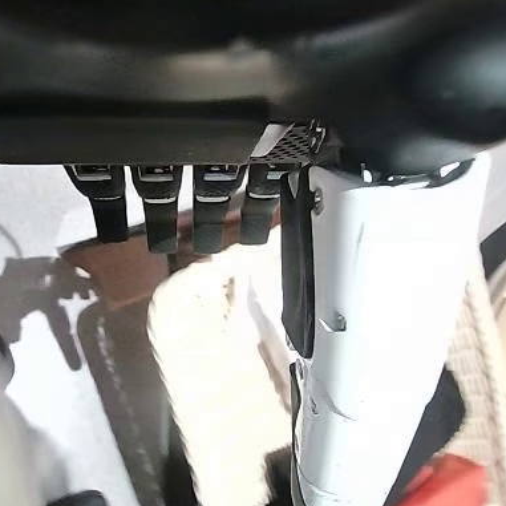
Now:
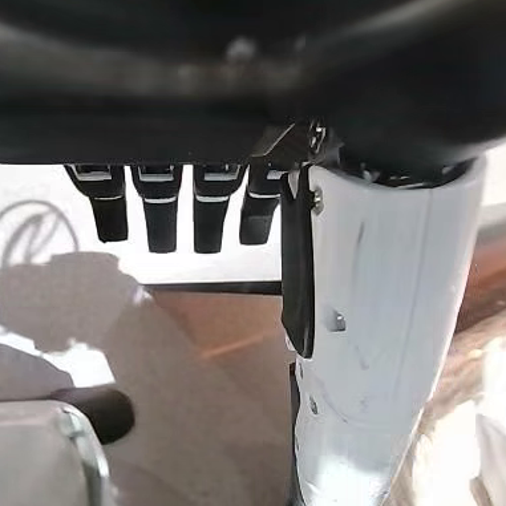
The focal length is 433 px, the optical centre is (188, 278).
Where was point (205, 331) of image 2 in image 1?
[127, 262]
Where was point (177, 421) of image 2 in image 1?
[110, 337]
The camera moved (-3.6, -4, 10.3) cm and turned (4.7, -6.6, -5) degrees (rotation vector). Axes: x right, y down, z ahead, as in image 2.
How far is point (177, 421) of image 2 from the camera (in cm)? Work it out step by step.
In image 1: (110, 337)
Lens distortion: small
Corrected for the turn = (110, 337) rotated by (-4.7, 6.6, 5) degrees = (154, 368)
Disparity in y = 368 - 421 = -53 px
Pixels from centre = 368 - 278 = 90 px
Depth = (focal length · move down - pixels from centre · move ahead) / disparity = (433 · (-4) - 90 · 10.3) / (-53) = (-1732 - 927) / (-53) = -2659 / (-53) = 50.2 cm
